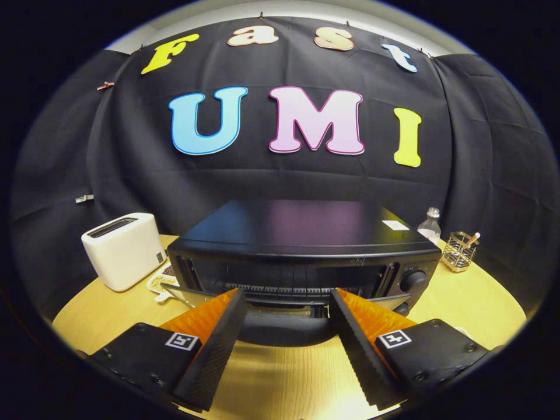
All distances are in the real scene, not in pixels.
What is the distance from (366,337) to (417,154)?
3.015ft

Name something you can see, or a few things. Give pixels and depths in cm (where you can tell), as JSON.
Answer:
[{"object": "white toaster", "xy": [123, 250]}, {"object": "bench", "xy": [467, 303]}, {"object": "toaster oven", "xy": [303, 256], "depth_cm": 18.0}]

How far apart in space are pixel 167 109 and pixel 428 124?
3.911ft

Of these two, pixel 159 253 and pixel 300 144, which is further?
pixel 300 144

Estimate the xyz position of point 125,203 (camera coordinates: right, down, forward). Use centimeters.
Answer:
(-71.4, -4.2, 66.6)

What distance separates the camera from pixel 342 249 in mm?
186

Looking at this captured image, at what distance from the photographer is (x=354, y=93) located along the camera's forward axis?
599 mm

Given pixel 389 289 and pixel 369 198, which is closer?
pixel 389 289

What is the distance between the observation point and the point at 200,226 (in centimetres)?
25.8

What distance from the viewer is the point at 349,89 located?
595 mm

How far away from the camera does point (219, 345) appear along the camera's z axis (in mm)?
70

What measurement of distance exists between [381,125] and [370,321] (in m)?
0.82

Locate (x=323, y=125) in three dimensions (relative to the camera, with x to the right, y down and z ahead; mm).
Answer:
(160, -365, 642)

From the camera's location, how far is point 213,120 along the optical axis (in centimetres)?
61.9

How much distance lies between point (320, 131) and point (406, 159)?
413 mm

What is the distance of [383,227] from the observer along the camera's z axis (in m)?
0.24

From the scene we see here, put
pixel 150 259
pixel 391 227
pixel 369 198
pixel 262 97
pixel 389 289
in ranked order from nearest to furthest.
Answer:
pixel 389 289, pixel 391 227, pixel 150 259, pixel 262 97, pixel 369 198

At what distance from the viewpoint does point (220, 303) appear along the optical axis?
118 millimetres
